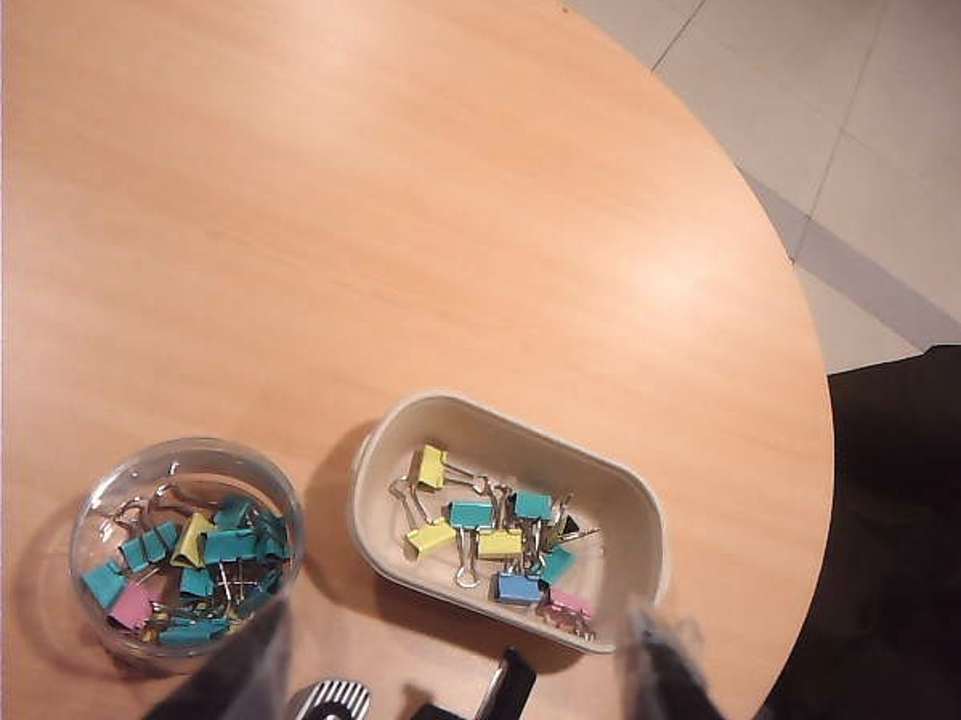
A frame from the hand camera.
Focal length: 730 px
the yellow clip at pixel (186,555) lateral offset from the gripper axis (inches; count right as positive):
-6.3
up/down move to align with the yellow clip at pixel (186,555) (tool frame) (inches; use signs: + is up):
-7.4
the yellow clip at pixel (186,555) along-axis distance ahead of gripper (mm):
195
